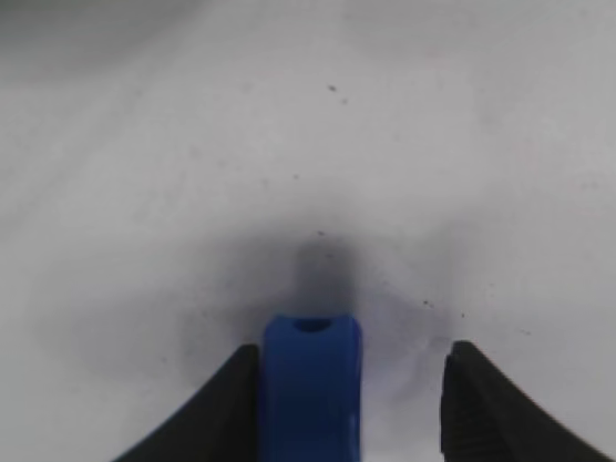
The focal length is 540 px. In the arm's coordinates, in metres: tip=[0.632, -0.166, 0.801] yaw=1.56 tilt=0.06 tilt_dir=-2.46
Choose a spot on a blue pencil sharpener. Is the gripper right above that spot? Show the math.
Blue pencil sharpener: pixel (311, 357)
Spot straight below the gripper: (351, 359)
Error right in the image: about -0.007 m
Error up in the image: about 0.012 m
Image right, in the arm's axes = (cos(yaw), sin(yaw)) = (cos(1.56), sin(1.56)) = (0.011, 1.000)
Image up, in the arm's axes = (-sin(yaw), cos(yaw)) = (-1.000, 0.011)
Move = error right * image right + error up * image up = -0.007 * (0.011, 1.000) + 0.012 * (-1.000, 0.011) = (-0.012, -0.007) m
Target = tip + move = (0.632, -0.166) + (-0.012, -0.007) = (0.620, -0.173) m
Distance to move = sqrt((-0.012)^2 + (-0.007)^2) = 0.014 m
Lined up (within 0.02 m)? 0.014 < 0.02, so yes
